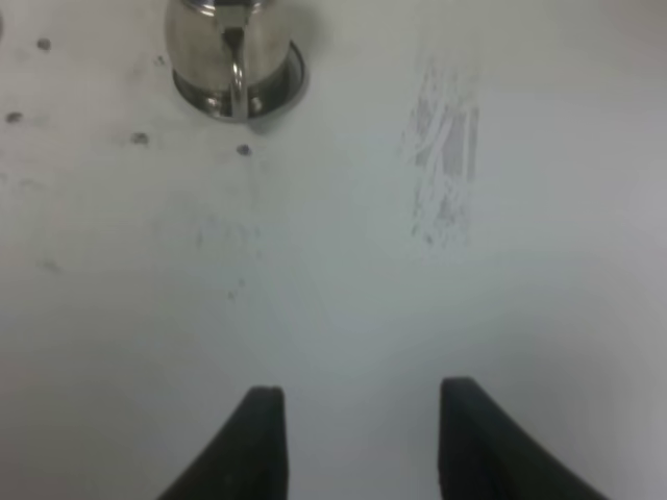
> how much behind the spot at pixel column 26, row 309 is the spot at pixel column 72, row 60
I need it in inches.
4.0 inches.
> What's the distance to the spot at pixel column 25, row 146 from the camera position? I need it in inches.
16.9 inches.
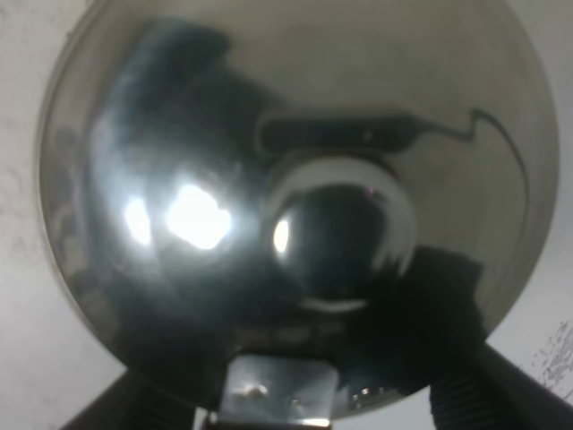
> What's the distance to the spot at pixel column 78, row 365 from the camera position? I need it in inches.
6.8 inches.
